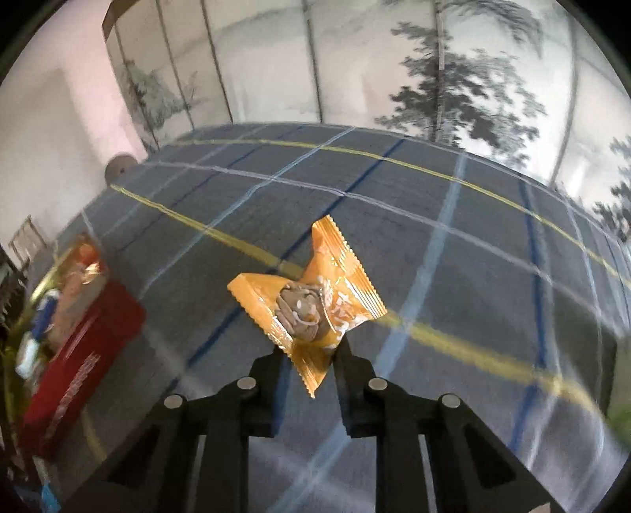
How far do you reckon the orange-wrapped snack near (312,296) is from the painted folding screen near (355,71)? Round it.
approx. 92 cm
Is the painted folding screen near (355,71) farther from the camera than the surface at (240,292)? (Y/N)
Y
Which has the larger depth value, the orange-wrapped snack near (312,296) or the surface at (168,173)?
the surface at (168,173)
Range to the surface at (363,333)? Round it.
approx. 14 cm
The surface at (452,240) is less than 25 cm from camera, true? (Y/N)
Y
